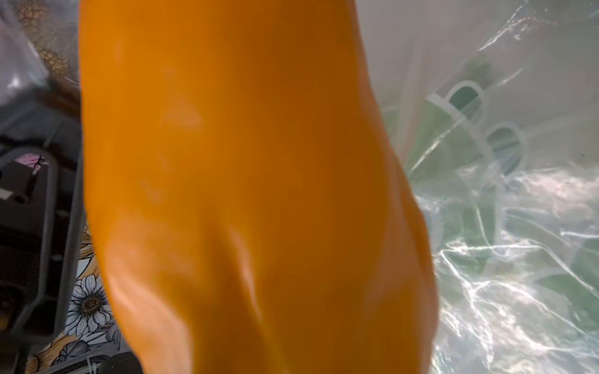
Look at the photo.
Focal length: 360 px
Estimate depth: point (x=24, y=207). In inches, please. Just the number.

4.7

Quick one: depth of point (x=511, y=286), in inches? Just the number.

8.3

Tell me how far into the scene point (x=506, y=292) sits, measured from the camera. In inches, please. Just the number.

8.4

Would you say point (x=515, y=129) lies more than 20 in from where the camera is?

No.

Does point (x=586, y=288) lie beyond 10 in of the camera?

No.

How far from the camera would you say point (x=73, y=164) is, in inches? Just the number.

4.0

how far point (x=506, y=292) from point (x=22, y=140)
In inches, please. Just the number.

9.4

